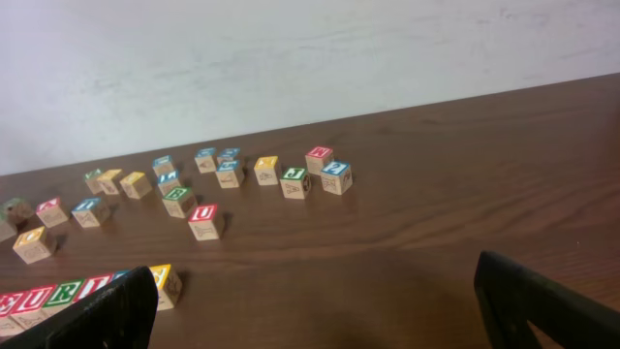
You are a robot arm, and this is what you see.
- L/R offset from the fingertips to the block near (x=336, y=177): right by 0.04 meters
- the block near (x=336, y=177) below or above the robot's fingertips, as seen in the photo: above
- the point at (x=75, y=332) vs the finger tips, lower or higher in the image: lower
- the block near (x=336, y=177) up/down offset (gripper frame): down by 0.10 meters
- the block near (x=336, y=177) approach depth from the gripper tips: 0.28 meters
